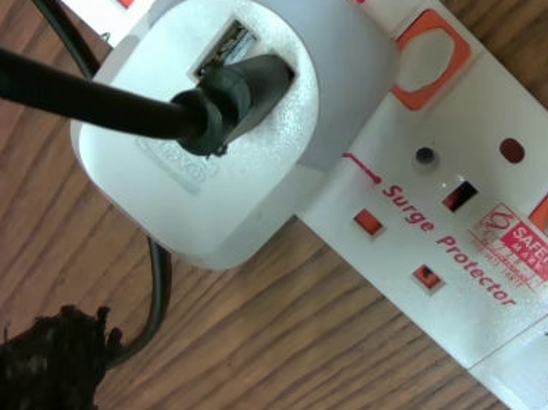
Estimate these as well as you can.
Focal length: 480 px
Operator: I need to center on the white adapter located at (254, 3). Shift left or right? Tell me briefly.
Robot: From what I can see, left.
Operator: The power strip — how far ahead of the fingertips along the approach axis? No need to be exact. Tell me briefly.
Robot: Looks like 3 cm.
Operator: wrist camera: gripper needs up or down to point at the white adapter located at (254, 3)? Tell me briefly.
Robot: It has to go up to point at the white adapter located at (254, 3).
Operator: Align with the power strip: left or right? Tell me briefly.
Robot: Confirmed: right.
